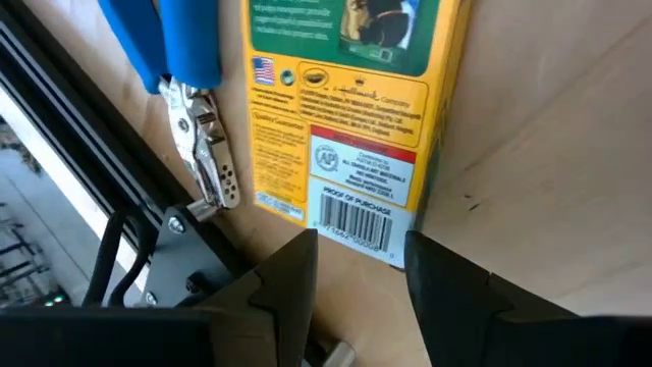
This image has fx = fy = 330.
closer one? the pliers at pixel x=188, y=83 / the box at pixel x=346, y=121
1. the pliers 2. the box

2.

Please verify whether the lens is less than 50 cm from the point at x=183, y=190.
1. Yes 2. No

1.

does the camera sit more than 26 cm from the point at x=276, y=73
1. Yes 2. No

2.

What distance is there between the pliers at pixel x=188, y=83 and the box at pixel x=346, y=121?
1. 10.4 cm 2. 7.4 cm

2.

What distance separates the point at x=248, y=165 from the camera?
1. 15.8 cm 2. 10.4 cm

1.

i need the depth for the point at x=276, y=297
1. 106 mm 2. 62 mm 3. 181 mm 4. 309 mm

2.

